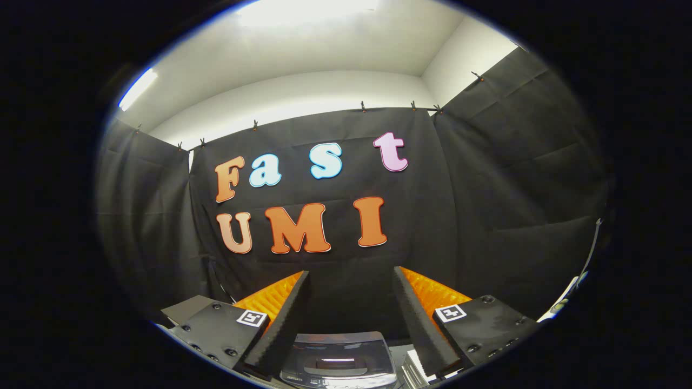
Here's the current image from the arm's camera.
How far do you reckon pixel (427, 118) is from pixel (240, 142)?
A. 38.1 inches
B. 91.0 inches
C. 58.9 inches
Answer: C.
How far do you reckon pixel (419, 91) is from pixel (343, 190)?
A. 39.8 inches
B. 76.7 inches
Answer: B.
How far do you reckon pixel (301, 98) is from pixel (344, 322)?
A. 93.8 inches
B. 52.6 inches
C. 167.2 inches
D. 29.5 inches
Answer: A.
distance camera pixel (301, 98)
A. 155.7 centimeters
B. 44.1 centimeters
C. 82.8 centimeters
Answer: A.
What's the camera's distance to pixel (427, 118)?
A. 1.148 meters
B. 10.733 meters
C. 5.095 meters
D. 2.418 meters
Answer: A.
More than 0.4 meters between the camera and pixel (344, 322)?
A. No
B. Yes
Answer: B.
